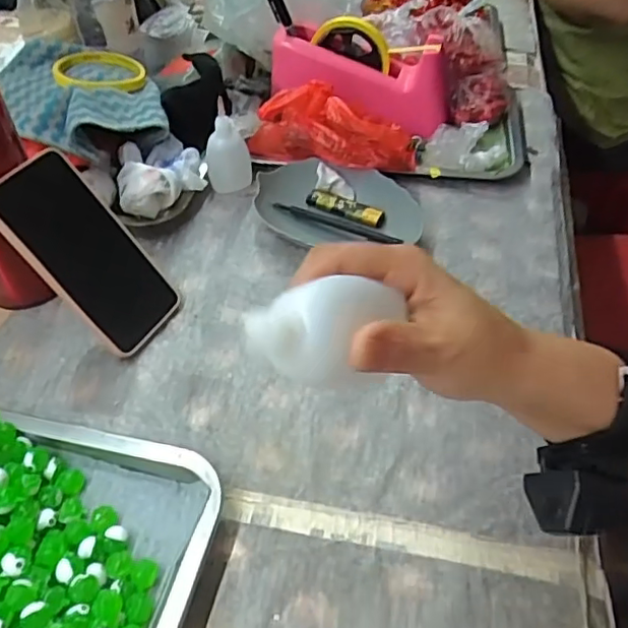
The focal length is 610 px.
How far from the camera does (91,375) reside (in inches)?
18.85

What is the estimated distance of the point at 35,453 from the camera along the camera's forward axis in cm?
40.7

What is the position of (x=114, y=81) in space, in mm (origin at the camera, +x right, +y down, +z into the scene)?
(-206, -240, 609)

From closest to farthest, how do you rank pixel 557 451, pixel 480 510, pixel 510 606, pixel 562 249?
pixel 557 451 → pixel 510 606 → pixel 480 510 → pixel 562 249

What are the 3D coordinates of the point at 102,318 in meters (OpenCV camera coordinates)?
(-0.165, 0.003, 0.473)

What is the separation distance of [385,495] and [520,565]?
3.54 inches

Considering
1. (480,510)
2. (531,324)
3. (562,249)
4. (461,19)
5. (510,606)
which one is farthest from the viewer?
(461,19)

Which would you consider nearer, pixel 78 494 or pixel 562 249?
pixel 78 494

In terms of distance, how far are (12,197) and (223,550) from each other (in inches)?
11.33

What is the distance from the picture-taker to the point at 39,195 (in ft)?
1.480

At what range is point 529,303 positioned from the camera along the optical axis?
1.672ft

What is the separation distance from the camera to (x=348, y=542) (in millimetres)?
393

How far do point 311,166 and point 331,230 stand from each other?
0.084 meters

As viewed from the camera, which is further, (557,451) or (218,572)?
(218,572)

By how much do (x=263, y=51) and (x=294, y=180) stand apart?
7.40 inches

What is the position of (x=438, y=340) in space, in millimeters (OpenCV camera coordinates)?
(50, 10, 244)

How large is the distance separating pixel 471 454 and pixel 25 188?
0.375 meters

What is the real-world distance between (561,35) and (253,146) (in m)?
0.652

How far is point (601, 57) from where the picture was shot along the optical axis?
961mm

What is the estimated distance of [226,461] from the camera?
431 mm

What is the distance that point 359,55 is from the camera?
2.135 feet

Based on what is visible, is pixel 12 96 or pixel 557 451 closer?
pixel 557 451

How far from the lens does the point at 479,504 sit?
1.327 ft
